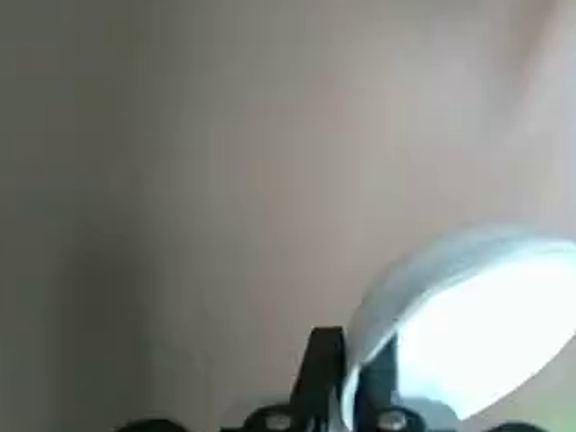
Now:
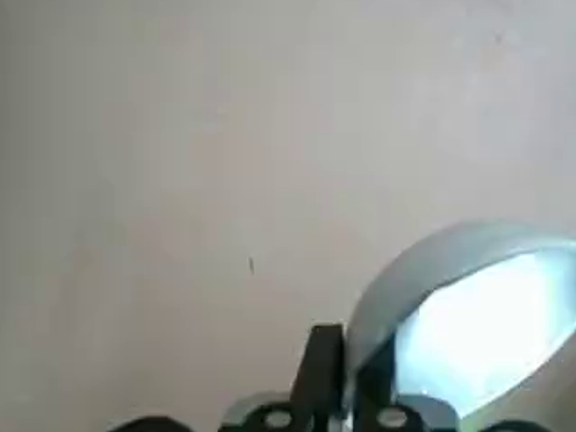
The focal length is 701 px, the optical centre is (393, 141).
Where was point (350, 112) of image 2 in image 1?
[509, 215]
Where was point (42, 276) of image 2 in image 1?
hidden
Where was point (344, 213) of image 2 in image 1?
hidden
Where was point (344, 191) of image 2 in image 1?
hidden
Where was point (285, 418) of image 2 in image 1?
on the gripper
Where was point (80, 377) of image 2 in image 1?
out of view
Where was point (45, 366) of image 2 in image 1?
out of view
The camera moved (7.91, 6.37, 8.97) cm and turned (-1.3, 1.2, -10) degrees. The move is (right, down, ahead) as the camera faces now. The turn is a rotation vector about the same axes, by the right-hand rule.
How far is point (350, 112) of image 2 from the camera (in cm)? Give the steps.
Same point in image 1: (509, 215)
Lens distortion: small
Corrected for the turn = (509, 215) rotated by (1.3, -1.2, 10) degrees = (481, 216)
Shift in x = 481 - 350 = 131 px
Pixels from centre = 481 - 393 = 88 px
Depth = (focal length × move right - pixels from centre × move ahead) / shift = (701 × 7.91 - 88 × 8.97) / 131 = (5544.91 - 789.36) / 131 = 4755.55 / 131 = 36.3 cm
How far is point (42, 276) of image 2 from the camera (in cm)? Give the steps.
Same point in image 1: hidden, so can't triangulate
Estimated depth ≈ 34.7 cm
